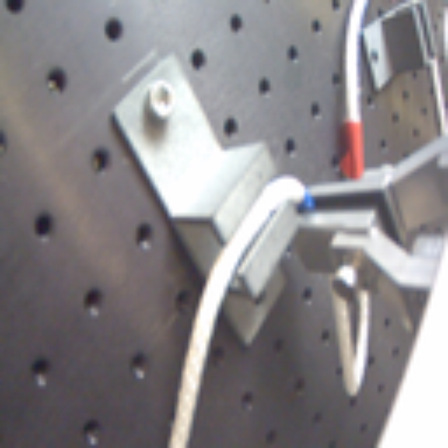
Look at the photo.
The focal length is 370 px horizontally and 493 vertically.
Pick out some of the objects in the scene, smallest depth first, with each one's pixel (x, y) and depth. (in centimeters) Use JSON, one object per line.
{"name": "metal screw", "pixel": [159, 99], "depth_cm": 12.2}
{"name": "silver metal bracket", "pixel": [204, 190], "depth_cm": 12.3}
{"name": "white cable", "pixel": [351, 61], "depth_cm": 18.3}
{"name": "red cable sleeve", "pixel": [351, 155], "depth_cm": 18.3}
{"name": "silver metal bracket", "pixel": [400, 40], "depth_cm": 20.8}

